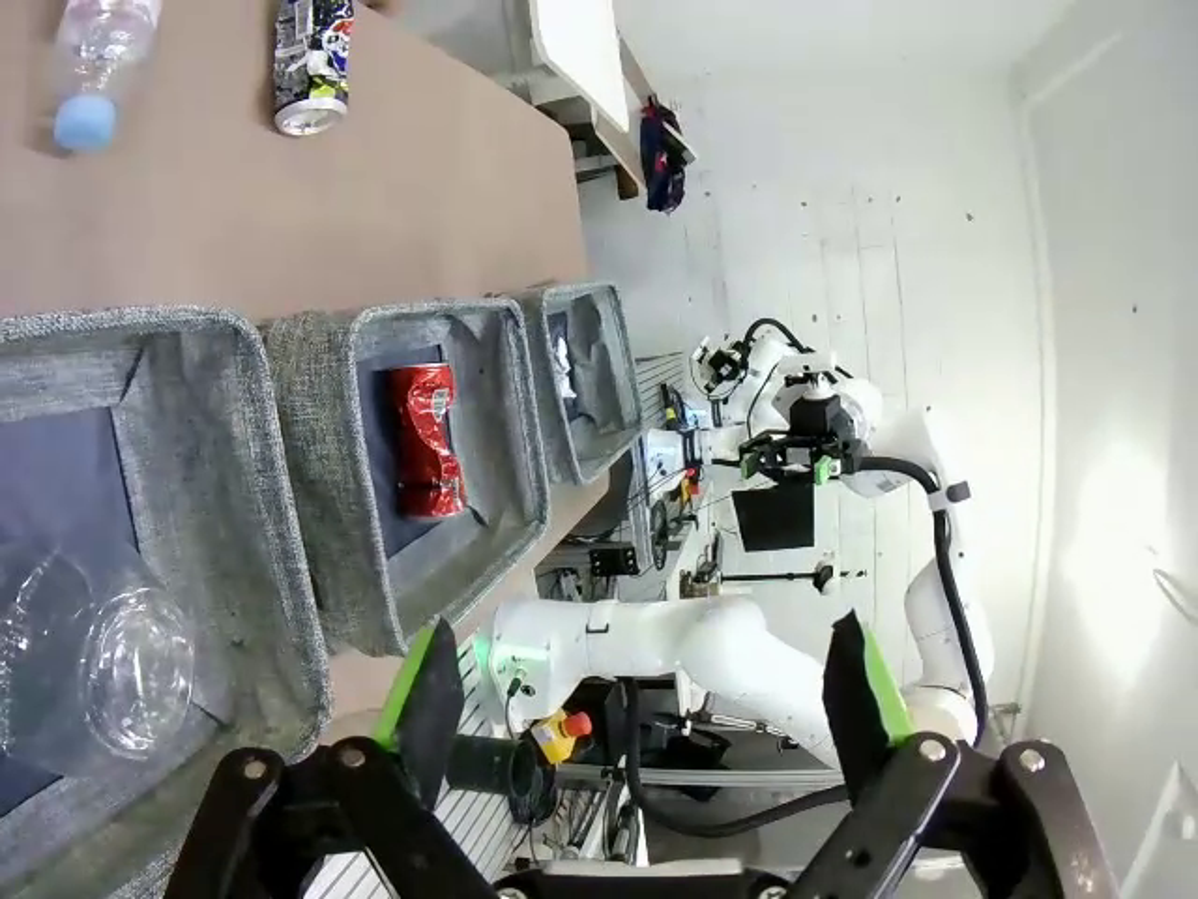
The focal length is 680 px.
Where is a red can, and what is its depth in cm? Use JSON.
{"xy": [423, 439], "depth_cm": 51.0}
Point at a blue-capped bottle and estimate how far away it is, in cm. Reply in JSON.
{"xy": [92, 55], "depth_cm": 20.7}
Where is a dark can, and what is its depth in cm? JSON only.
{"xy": [313, 66], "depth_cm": 37.2}
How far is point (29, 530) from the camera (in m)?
0.222
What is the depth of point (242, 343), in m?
0.278
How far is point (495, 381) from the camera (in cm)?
62.6
